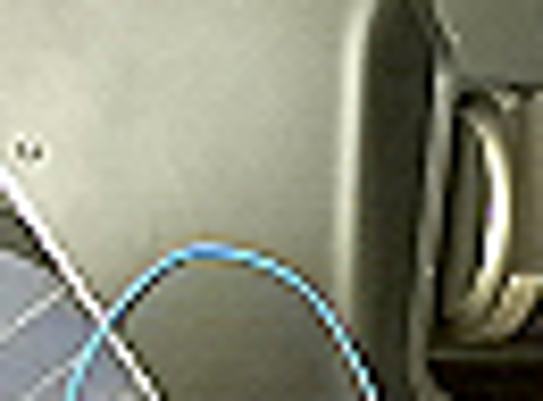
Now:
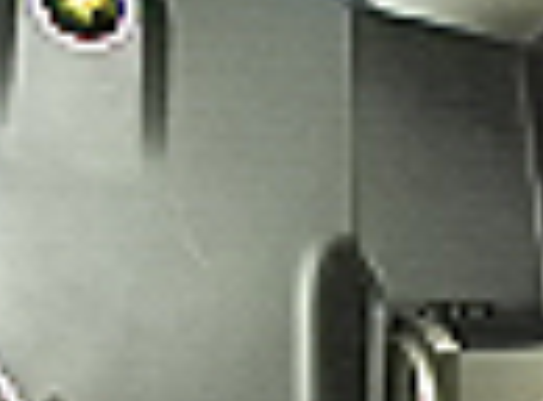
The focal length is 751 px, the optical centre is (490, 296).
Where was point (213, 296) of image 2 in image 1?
[234, 38]
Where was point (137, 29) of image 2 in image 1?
out of view
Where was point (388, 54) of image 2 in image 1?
out of view
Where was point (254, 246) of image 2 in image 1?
out of view
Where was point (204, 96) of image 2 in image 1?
out of view
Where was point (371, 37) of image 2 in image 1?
out of view
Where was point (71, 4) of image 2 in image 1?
out of view
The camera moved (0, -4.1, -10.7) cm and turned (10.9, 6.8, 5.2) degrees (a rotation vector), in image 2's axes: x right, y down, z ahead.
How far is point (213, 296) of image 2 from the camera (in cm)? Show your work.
Match in image 1: (234, 38)
Lens distortion: small
Without the rotation = (234, 38) rotated by (-10.9, -6.8, -5.2) degrees = (127, 209)
Shift in y = 209 − 296 = -87 px
Pixels from centre = 209 − 296 = -87 px
Depth = (focal length × move down − pixels from centre × move ahead) ÷ shift = (751 × (-4.1) − (-87) × (-10.7)) ÷ (-87) = (-3079.1 − 930.9) ÷ (-87) = -4010 ÷ (-87) = 46.1 cm
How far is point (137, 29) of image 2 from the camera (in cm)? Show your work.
Match in image 1: out of view, so can't triangulate
Depth ≈ 45.1 cm
